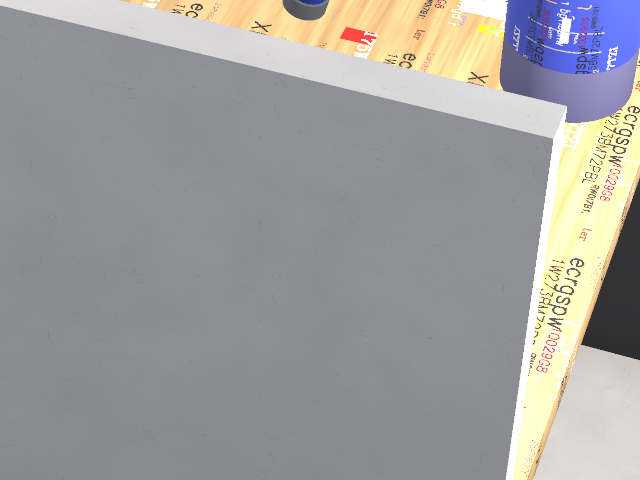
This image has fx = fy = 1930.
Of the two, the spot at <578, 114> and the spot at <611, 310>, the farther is the spot at <611, 310>.
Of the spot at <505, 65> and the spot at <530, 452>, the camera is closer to the spot at <530, 452>.
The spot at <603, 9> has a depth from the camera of 118 cm.
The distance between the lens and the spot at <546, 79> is 122 cm.
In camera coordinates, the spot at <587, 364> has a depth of 226 cm.
